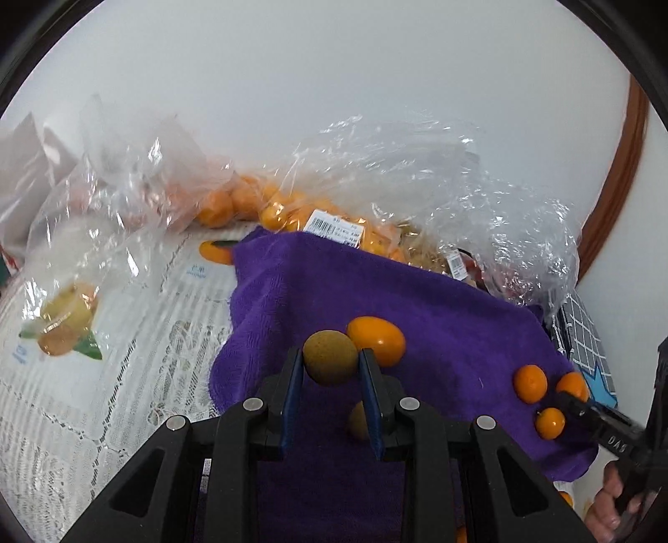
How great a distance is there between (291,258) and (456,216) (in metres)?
0.235

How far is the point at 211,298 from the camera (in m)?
0.175

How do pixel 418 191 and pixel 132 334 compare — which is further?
pixel 418 191

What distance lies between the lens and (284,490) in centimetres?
9.4

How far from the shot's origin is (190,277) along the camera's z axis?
0.181 meters

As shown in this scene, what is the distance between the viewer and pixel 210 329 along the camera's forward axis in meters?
0.157

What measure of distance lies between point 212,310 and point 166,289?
42 millimetres

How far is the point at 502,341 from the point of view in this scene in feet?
0.812

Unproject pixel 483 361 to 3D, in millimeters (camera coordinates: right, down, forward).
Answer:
(149, 71, 215)

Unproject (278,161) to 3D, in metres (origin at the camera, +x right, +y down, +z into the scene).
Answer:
(-0.062, -0.149, 0.272)

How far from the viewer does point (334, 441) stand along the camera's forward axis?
123 mm

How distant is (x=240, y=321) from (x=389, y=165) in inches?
10.08

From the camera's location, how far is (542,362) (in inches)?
8.70

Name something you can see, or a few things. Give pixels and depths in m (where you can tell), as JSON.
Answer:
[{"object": "round olive-brown fruit", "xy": [330, 361], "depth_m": 0.111}, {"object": "purple towel", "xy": [439, 318], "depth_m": 0.241}, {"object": "lace tablecloth", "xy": [105, 376]}, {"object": "orange oval fruit", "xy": [378, 341], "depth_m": 0.161}]

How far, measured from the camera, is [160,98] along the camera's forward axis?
215 mm

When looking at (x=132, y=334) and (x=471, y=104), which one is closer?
(x=132, y=334)

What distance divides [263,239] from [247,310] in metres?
0.079

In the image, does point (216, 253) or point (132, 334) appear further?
point (216, 253)
